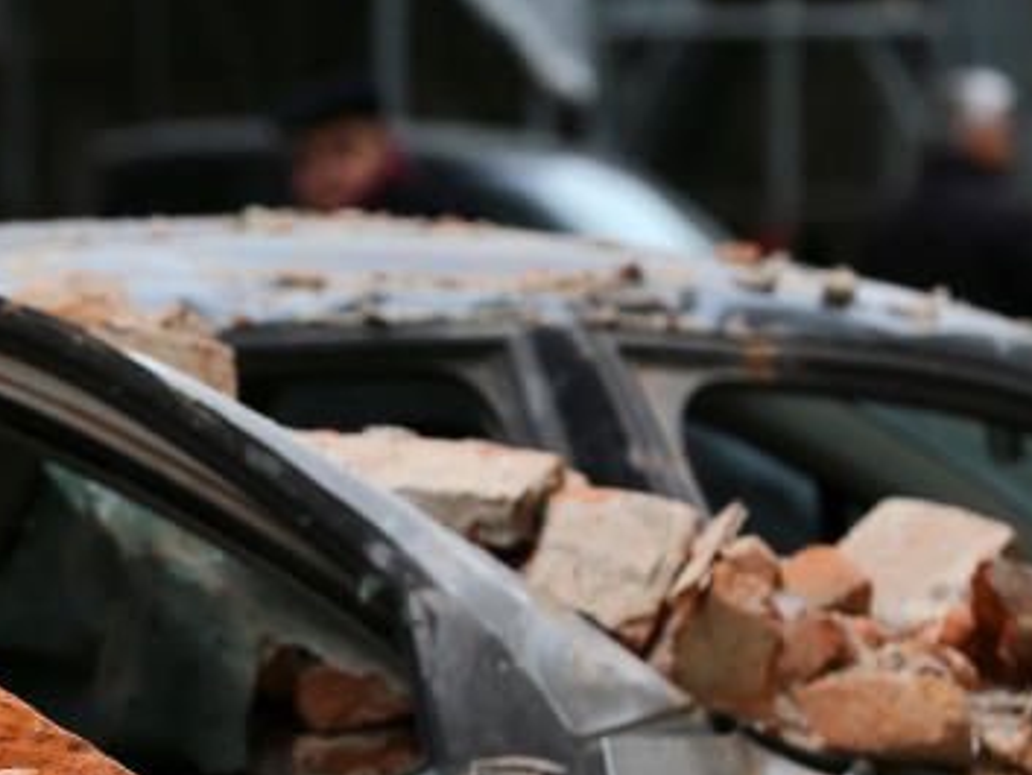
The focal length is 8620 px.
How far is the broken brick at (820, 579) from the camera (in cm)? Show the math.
Endpoints: (782, 581), (868, 581)
Actual span ~ 12.5 cm
Span in pixels = 868 - 782 = 86 px
Depth = focal length * actual span / span in pixels = 8620 * 12.5 / 86 = 1252.9 cm
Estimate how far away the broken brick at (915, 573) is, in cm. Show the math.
Endpoints: (837, 545), (1012, 545)
Actual span ~ 26.6 cm
Span in pixels = 1012 - 837 = 175 px
Depth = focal length * actual span / span in pixels = 8620 * 26.6 / 175 = 1310.2 cm
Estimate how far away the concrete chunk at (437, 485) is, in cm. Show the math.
Endpoints: (300, 432), (563, 481)
Actual span ~ 38.1 cm
Span in pixels = sqrt((563 - 300)**2 + (481 - 432)**2) = 268 px
Depth = focal length * actual span / span in pixels = 8620 * 38.1 / 268 = 1225.5 cm
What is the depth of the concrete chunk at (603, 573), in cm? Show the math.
Endpoints: (687, 503), (623, 643)
Actual span ~ 21.1 cm
Span in pixels = sqrt((687 - 623)**2 + (643 - 503)**2) = 154 px
Depth = focal length * actual span / span in pixels = 8620 * 21.1 / 154 = 1181.1 cm
